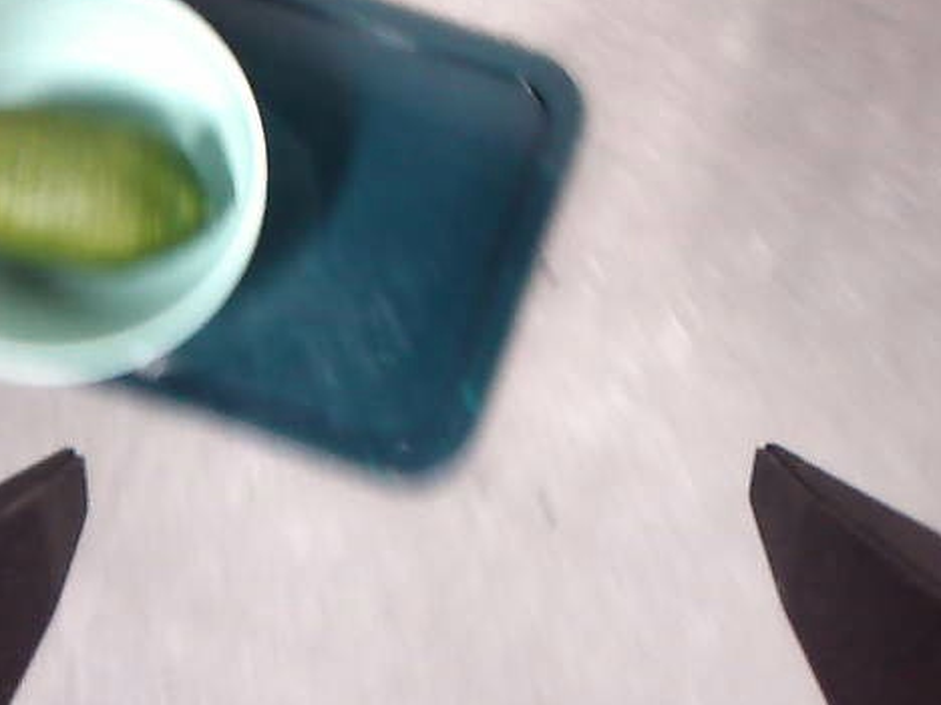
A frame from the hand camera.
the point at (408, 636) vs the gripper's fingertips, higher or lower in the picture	lower
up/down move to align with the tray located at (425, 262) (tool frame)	4.3cm down
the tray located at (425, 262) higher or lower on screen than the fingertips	higher
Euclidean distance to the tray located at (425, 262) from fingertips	19.4cm
